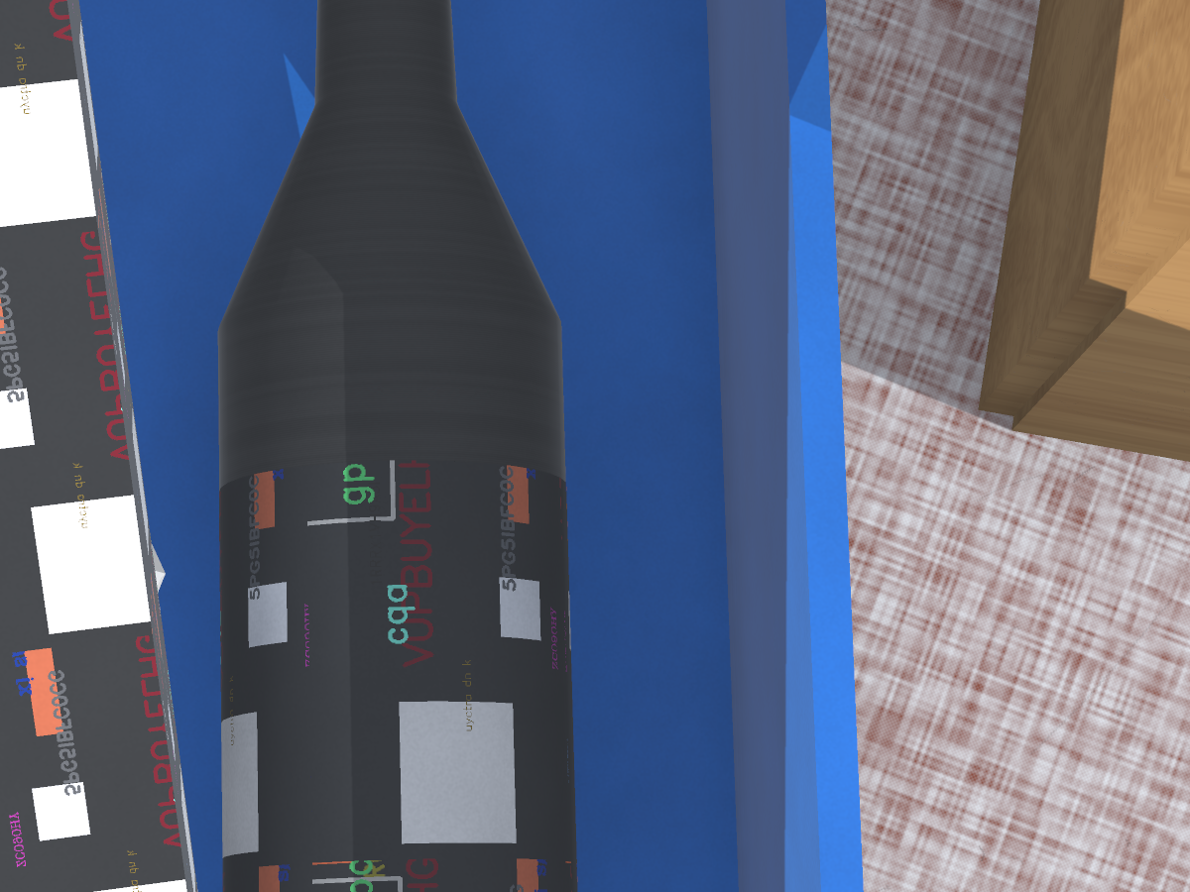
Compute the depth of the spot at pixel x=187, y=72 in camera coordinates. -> 799mm
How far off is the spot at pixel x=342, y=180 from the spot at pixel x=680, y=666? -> 139mm
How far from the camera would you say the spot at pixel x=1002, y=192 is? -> 806mm
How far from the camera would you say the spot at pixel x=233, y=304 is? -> 737mm
